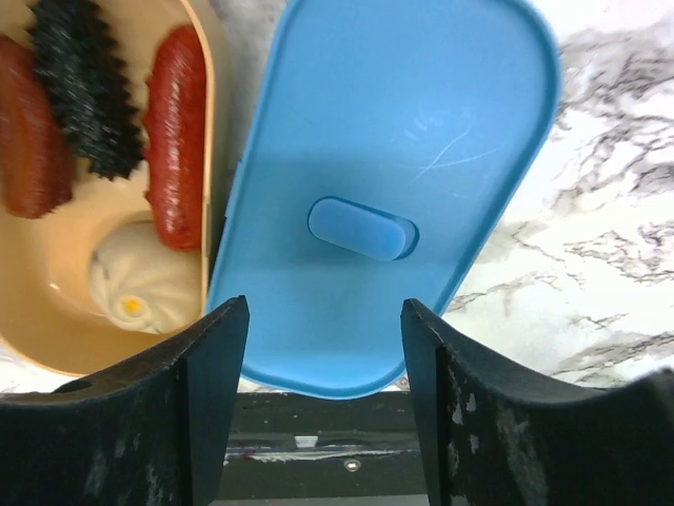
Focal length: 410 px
Which way, and how far, should the hand shift sideways to be centered on the blue lid at 405,113, in meters? Reply in plain English.
Answer:
To line the gripper up with the blue lid at 405,113, it needs to move 0.029 m to the right.
After going 0.09 m forward, am I still short of the red sausage at 174,120?
Answer:
no
gripper to the red sausage at 174,120: go left or go right? Reply in plain English.
Answer:
To grasp the red sausage at 174,120, the jaws have to slide left.
Would the blue lid at 405,113 remain out ahead of the end effector after it moves 0.03 m forward?
Answer:
yes
